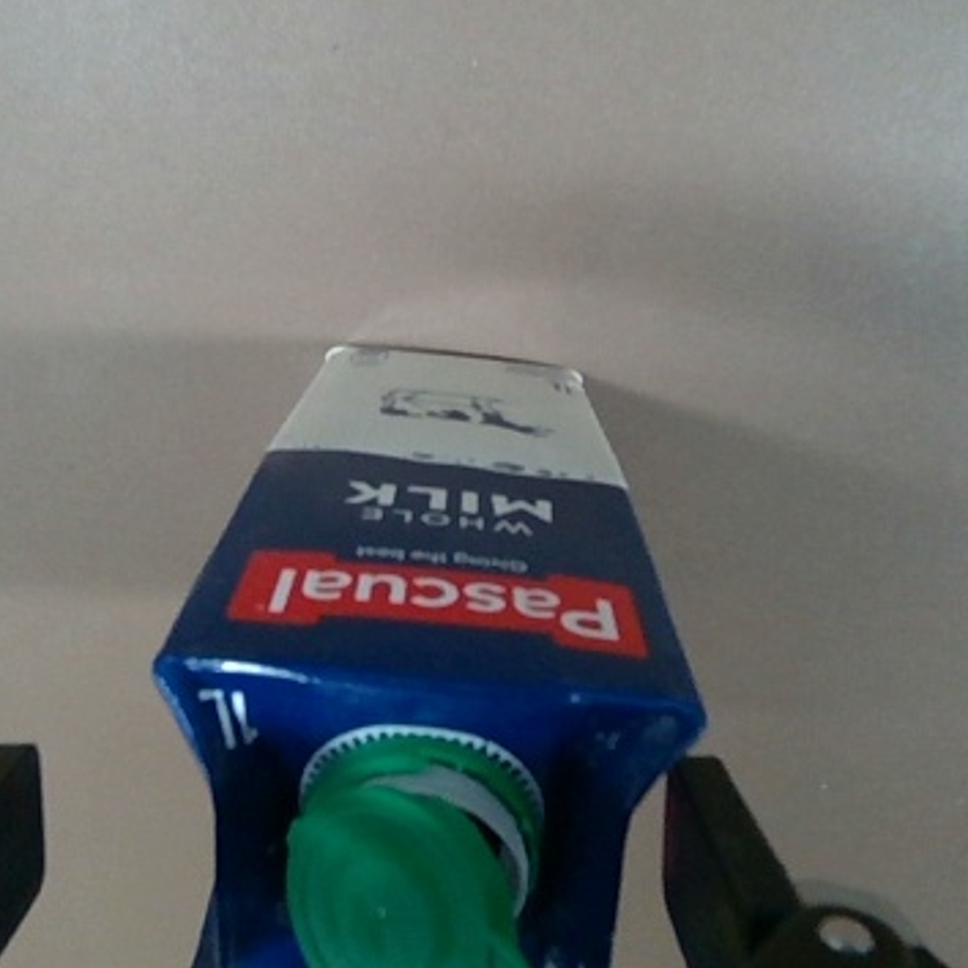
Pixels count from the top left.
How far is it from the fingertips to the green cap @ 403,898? 0.049 metres
